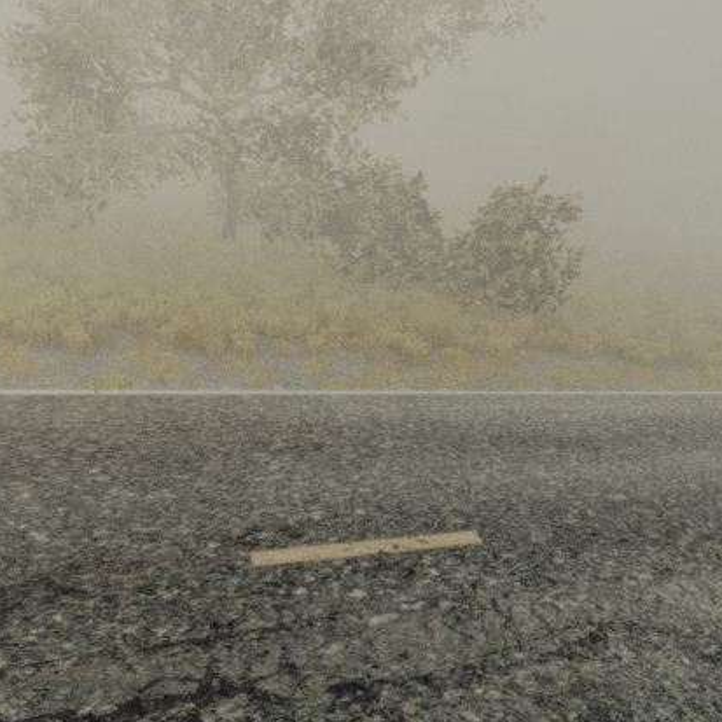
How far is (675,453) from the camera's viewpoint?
326 inches

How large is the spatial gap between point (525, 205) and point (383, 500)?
11.9 metres

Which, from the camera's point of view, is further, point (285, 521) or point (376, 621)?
point (285, 521)

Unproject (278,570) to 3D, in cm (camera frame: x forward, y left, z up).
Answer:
(453, 69, -172)

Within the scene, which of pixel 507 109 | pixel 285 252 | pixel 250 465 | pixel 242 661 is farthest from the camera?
pixel 507 109

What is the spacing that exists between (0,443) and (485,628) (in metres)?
5.00

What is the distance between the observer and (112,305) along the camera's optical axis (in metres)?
10.5

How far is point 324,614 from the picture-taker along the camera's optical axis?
166 inches

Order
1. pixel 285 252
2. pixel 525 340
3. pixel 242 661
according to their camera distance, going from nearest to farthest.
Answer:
pixel 242 661, pixel 525 340, pixel 285 252

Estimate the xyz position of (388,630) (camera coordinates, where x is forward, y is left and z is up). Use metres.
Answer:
(4.19, -0.19, -2.01)

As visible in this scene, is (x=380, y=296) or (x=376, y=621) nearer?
(x=376, y=621)

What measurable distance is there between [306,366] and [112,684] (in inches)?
264

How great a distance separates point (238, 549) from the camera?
4674 mm

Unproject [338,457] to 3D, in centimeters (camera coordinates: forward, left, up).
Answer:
(650, 29, -112)

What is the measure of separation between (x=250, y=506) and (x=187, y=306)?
7431 millimetres

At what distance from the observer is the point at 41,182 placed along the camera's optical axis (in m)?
16.4

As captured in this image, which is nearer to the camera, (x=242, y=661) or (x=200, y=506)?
(x=242, y=661)

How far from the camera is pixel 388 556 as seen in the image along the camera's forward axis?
16.3ft

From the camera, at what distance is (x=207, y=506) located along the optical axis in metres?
5.16

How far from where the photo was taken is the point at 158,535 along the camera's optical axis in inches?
183

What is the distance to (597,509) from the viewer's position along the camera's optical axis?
639 cm

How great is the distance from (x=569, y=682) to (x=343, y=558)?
1872 mm
